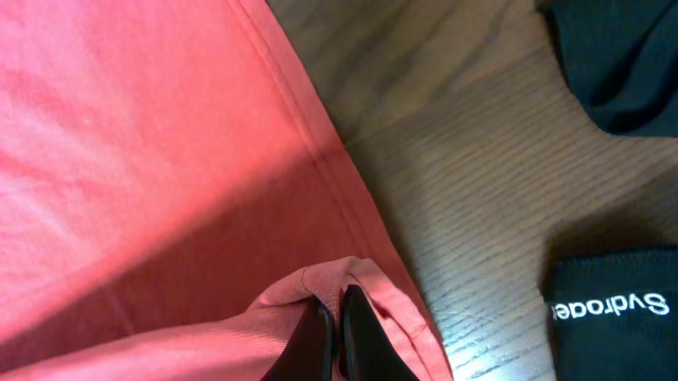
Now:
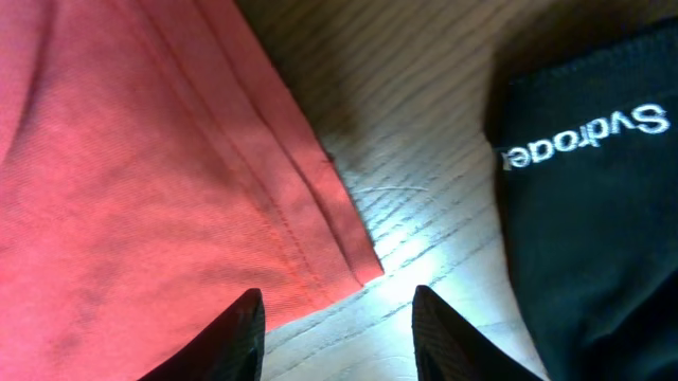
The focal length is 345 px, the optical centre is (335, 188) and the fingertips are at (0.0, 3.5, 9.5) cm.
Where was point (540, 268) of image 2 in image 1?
out of view
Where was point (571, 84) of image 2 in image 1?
[595, 271]
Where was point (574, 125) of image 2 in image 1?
[601, 297]
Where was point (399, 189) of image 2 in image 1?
[476, 317]
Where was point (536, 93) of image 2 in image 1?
[572, 272]
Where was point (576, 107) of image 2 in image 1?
[601, 286]
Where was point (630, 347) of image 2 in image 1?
out of view
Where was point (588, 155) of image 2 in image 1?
[613, 319]
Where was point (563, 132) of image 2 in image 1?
[593, 300]
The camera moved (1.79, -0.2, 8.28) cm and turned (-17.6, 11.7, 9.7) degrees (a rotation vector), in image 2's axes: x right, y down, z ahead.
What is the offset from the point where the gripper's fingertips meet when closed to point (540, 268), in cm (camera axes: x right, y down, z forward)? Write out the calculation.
In image 1: out of view, so can't triangulate
Depth by eye ~ 13.3 cm
Right of the camera = (x - centre x) * depth / focal length = (540 - 335) * 13.3 / 345 = 7.9 cm
Down from the camera = (y - centre y) * depth / focal length = (268 - 188) * 13.3 / 345 = 3.1 cm
Offset = (right, down, depth) - fingertips = (7.9, 3.1, 13.3) - (0.0, 3.5, 9.5) = (7.9, -0.4, 3.8) cm
Between the fingers? no
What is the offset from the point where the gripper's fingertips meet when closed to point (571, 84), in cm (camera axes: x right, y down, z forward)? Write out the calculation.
In image 1: (595, 271)
Lens distortion: small
Without the rotation = (595, 271) rotated by (17.6, -11.7, -9.7) degrees = (497, 126)
Parallax in x = 497 - 571 = -74 px
Pixels from centre = 497 - 335 = 162 px
Depth = (focal length * move right - pixels from centre * move ahead) / parallax = (345 * 1.79 - 162 * 8.28) / (-74) = (617.55 - 1341.36) / (-74) = -723.81 / (-74) = 9.8 cm
Right of the camera = (x - centre x) * depth / focal length = (571 - 335) * 9.8 / 345 = 6.7 cm
Down from the camera = (y - centre y) * depth / focal length = (84 - 188) * 9.8 / 345 = -3.0 cm
Offset = (right, down, depth) - fingertips = (6.7, -3.0, 9.8) - (0.0, 3.5, 9.5) = (6.7, -6.5, 0.3) cm
Between the fingers? no
